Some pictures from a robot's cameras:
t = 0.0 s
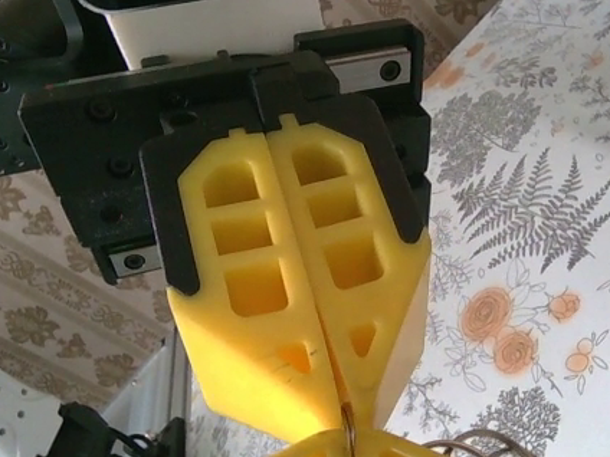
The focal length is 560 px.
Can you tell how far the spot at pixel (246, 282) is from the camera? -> 10.4 centimeters
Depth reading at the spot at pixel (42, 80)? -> 20.3 centimeters
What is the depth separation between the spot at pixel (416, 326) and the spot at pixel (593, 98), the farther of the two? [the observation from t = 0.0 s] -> 29.7 centimeters
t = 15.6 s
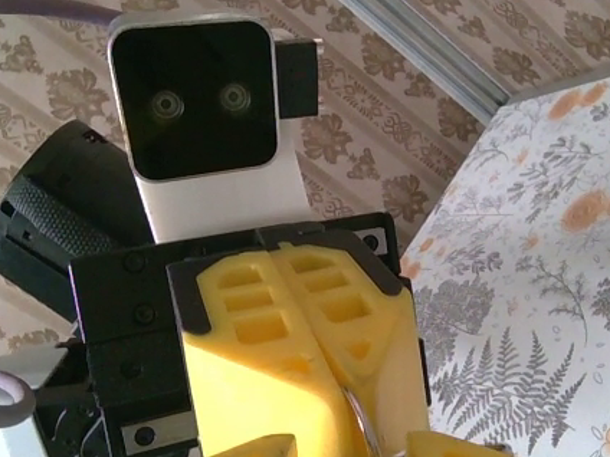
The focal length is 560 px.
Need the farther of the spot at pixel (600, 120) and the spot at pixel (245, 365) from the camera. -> The spot at pixel (600, 120)
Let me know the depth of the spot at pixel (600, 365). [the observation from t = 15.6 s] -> 32.8 centimeters
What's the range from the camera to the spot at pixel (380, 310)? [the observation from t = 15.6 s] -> 11.9 centimeters
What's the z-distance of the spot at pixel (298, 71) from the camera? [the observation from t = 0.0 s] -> 13.0 centimeters
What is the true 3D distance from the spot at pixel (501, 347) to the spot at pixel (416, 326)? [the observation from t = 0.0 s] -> 25.3 centimeters
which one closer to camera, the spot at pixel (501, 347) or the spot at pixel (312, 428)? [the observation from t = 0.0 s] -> The spot at pixel (312, 428)
